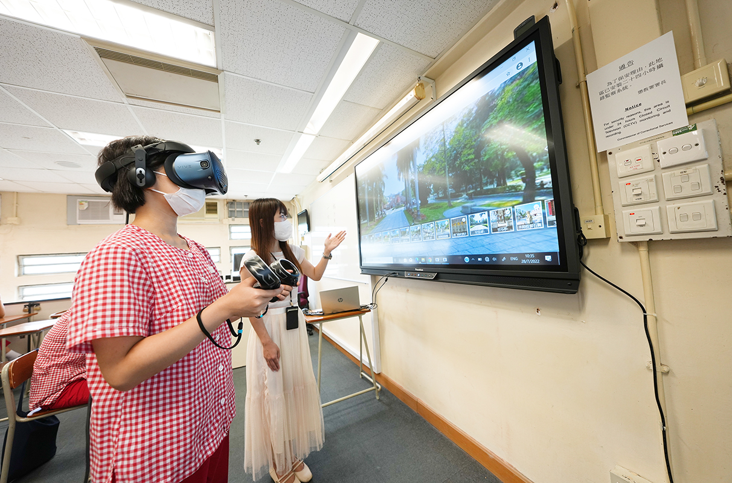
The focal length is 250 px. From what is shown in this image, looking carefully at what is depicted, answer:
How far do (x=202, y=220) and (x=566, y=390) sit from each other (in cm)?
674

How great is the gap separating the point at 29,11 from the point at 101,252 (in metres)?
1.88

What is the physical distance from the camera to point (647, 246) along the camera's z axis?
0.93 m

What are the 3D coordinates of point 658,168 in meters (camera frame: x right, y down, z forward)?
(1.02, -0.25, 0.88)

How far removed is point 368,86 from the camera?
2.06m

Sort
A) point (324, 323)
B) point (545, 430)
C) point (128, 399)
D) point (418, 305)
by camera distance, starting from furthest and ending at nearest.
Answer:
point (324, 323) > point (418, 305) > point (545, 430) > point (128, 399)

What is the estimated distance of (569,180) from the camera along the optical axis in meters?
1.04

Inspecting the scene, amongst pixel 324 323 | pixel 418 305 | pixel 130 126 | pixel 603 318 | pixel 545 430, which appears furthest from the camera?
pixel 324 323

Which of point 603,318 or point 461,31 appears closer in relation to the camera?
point 603,318

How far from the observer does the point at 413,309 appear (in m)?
2.17

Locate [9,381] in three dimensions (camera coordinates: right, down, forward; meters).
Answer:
(-2.00, 0.79, 1.42)

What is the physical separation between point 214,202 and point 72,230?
249 cm

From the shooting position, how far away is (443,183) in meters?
1.64

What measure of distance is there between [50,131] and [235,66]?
7.95 feet

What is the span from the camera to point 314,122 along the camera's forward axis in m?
2.66

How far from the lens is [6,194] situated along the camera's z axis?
15.1 feet

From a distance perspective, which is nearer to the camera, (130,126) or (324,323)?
(130,126)

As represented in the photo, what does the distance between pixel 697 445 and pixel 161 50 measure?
10.6ft

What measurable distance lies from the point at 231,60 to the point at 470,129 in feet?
5.41

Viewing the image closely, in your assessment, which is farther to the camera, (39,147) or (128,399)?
(39,147)

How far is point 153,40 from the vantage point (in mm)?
1587

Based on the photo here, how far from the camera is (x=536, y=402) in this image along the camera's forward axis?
1.29 metres

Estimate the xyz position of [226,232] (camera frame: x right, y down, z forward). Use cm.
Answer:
(-333, -22, 605)
